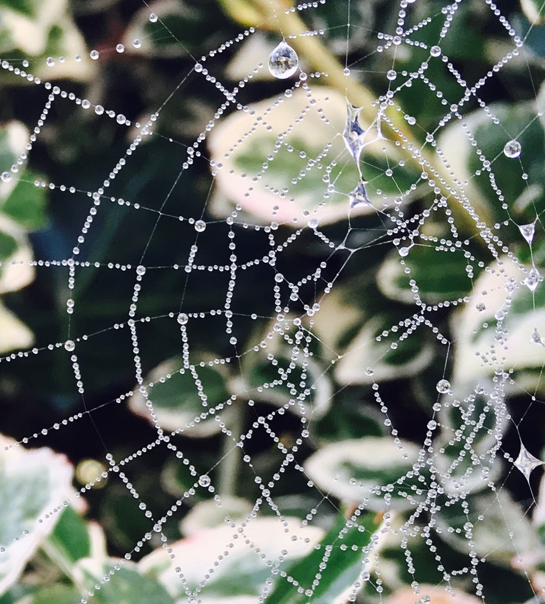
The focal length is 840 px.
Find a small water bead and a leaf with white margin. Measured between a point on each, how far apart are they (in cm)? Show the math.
Small water bead: pixel (283, 61), depth ≈ 9.9 cm
Leaf with white margin: pixel (297, 161), depth ≈ 10.2 cm
Difference in the image plane ≈ 1.1 cm
Depth difference = 10.2 − 9.9 = 0.3 cm
Total distance = √(difference in the image plane² + depth difference²) = √(1.1² + 0.3²) = 1.1 cm
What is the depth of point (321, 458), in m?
0.107
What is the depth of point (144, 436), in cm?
10.4
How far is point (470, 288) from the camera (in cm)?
10.5
